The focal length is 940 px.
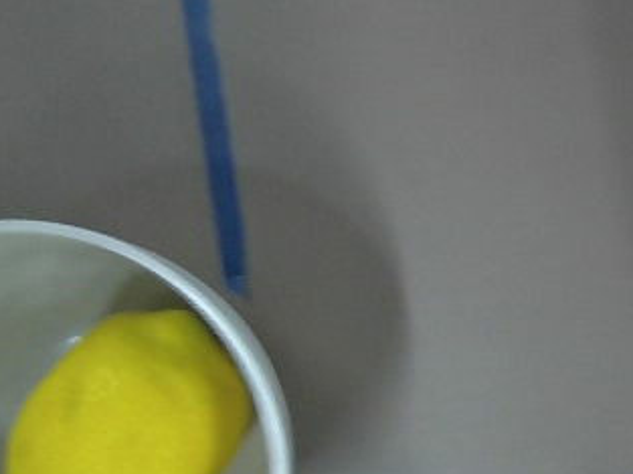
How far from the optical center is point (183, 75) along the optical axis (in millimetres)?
339

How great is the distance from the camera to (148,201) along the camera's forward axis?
1.134ft

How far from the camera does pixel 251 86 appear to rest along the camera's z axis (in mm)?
335

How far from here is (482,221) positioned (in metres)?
0.324

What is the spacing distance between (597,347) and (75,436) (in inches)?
6.92

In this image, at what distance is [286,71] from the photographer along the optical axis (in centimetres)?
33.3

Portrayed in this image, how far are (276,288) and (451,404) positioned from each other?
0.246 feet

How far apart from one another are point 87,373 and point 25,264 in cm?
4.3

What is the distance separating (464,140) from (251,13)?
84mm

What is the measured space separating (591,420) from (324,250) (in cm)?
11.3

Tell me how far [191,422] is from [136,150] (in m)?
0.100

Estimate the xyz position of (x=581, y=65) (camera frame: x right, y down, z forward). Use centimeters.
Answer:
(8.9, -5.8, 31.3)

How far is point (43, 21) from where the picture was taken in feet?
1.139

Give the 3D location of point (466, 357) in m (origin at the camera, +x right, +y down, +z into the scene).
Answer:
(0.053, 0.043, 0.328)

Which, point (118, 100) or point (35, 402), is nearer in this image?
point (35, 402)

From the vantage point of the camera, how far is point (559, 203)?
1.043 feet

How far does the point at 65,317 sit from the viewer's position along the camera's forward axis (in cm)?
35.2

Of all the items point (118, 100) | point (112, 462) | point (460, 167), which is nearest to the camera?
point (112, 462)

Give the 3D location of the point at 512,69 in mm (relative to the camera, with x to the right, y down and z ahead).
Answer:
(66, -57, 318)

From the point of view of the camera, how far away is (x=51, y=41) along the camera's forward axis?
34.7 cm

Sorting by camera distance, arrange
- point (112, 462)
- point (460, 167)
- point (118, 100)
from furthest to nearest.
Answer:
point (118, 100), point (460, 167), point (112, 462)

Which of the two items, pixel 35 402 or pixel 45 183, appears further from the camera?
pixel 45 183
